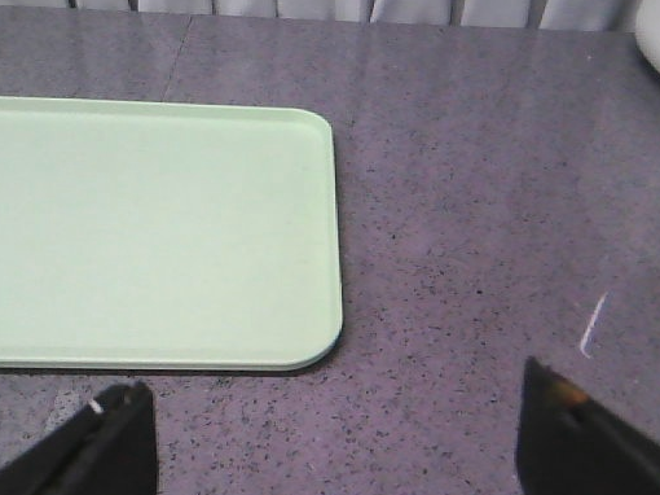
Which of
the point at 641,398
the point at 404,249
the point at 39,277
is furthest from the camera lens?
the point at 404,249

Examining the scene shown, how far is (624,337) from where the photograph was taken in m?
0.372

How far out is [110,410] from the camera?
0.100 metres

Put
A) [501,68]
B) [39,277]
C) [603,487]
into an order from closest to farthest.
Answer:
1. [603,487]
2. [39,277]
3. [501,68]

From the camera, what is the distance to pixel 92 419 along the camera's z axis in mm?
97

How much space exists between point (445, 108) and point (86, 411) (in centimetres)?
50.3

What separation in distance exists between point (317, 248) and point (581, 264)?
17.1 centimetres

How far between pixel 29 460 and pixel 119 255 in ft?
1.066

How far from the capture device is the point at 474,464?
30.6 centimetres

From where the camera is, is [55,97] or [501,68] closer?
[55,97]

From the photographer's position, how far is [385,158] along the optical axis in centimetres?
49.8

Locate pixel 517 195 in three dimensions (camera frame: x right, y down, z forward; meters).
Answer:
(0.137, -0.038, 0.471)

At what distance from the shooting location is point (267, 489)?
29.1 cm

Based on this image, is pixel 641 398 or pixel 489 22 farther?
pixel 489 22

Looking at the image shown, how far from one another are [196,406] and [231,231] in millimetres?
135

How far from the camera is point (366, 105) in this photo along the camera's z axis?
556 millimetres

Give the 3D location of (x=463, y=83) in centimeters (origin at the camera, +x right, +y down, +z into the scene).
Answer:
(12.4, -15.2, 59.7)

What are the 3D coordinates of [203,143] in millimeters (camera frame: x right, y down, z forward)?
(-98, -81, 495)

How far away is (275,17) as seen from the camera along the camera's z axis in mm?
684

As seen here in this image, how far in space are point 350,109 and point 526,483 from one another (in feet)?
1.530

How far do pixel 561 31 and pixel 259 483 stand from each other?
0.597m

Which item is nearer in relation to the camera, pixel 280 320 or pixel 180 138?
pixel 280 320

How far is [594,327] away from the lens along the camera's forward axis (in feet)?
1.237
